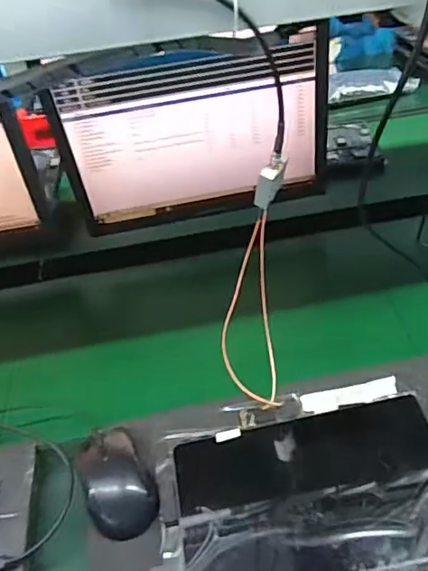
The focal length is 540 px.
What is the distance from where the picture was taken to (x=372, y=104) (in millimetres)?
1114

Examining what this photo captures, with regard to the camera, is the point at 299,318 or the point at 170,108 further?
the point at 299,318

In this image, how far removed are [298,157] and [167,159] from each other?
0.629ft

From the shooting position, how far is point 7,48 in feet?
1.15

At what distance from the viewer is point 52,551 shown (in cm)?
52.3

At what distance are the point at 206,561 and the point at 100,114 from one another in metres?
0.52

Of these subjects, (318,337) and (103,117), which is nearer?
(103,117)

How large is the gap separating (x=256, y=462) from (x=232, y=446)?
0.04 m

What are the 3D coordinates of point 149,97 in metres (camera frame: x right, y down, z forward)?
(-0.083, -0.244, 0.693)

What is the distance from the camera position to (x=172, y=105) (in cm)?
70.7

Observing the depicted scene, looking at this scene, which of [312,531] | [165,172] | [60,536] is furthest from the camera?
[165,172]

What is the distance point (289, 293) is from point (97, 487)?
1.416 feet

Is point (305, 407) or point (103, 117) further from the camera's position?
point (103, 117)

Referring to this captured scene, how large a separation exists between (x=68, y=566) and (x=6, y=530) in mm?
66

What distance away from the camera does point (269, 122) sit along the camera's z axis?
0.73m

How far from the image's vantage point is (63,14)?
0.34 meters

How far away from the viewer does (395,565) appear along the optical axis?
0.45 metres

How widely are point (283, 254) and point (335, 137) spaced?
1.051 feet

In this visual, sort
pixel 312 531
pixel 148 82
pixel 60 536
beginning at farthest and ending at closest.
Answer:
pixel 148 82, pixel 60 536, pixel 312 531

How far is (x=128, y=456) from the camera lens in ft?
1.76

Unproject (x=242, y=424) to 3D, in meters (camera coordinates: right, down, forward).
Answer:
(0.030, 0.144, 0.567)

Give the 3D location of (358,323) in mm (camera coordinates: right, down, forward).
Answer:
(203, 53, 750)

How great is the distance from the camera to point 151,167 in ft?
2.50
